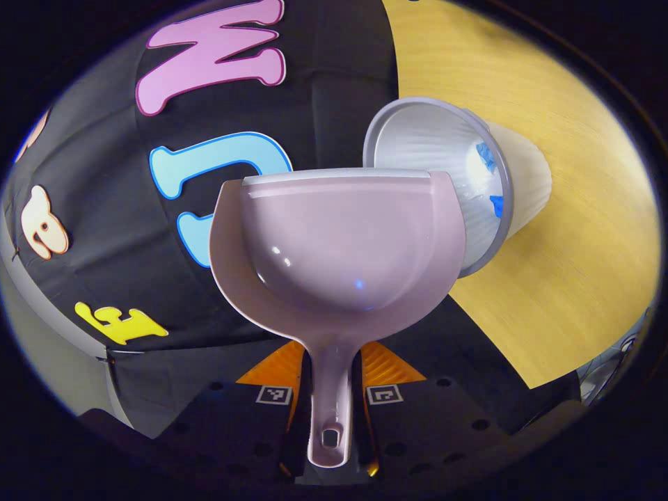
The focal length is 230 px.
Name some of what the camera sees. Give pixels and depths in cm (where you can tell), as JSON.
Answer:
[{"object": "white ribbed garbage bin", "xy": [439, 138]}, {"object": "pale lilac dustpan", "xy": [344, 244], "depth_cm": 16.3}, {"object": "wooden desktop", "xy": [573, 229]}]

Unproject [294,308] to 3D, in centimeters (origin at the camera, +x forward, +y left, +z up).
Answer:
(15.9, 2.9, -4.9)

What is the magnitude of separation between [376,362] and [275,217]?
0.136 m

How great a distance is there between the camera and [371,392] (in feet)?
0.238

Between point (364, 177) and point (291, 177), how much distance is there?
5.5 centimetres

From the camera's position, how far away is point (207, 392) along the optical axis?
0.062 metres

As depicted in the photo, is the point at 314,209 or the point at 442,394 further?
the point at 314,209

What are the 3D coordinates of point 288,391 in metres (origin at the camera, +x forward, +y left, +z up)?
(0.075, 0.019, -0.068)

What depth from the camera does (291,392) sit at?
0.245ft

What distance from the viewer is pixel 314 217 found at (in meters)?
0.167

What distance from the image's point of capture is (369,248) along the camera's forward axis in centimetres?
16.3

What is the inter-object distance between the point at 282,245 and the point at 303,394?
0.122 m

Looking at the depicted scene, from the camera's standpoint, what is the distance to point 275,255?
17.0cm

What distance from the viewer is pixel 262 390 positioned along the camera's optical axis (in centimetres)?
7.3

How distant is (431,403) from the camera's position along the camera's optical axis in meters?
0.061

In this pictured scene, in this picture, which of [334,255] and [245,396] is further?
[334,255]

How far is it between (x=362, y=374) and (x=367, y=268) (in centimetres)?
8.7
